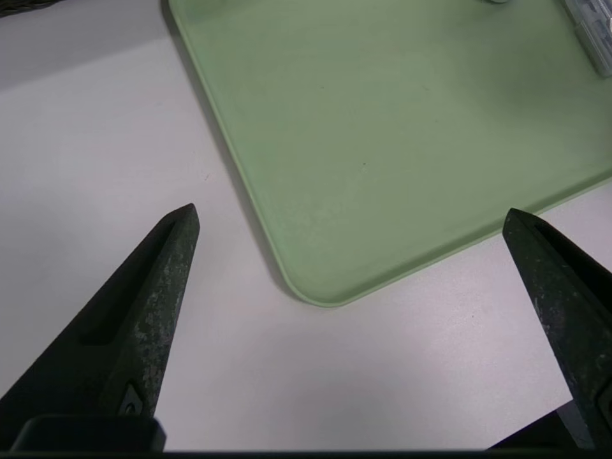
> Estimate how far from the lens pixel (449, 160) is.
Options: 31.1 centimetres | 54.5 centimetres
31.1 centimetres
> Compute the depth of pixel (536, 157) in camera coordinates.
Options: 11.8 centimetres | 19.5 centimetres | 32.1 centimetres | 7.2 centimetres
32.1 centimetres
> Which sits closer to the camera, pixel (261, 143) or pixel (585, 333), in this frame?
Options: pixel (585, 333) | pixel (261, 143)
pixel (585, 333)
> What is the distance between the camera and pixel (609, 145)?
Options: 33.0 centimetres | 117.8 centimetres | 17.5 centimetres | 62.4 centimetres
33.0 centimetres
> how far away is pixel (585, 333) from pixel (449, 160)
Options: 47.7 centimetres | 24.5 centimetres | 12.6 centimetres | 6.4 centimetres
24.5 centimetres
